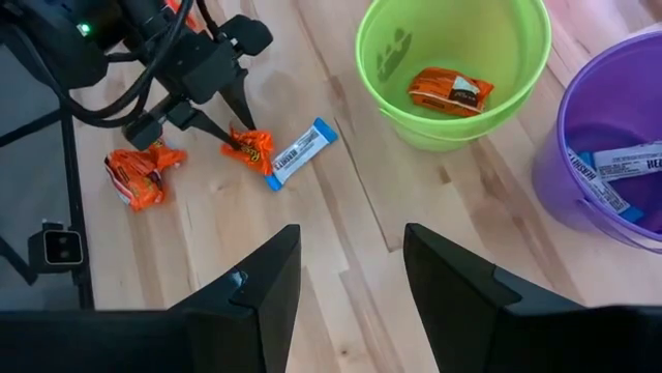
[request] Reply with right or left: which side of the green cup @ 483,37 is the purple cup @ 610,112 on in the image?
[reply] Right.
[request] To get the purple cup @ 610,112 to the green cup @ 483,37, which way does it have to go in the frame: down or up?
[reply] Up.
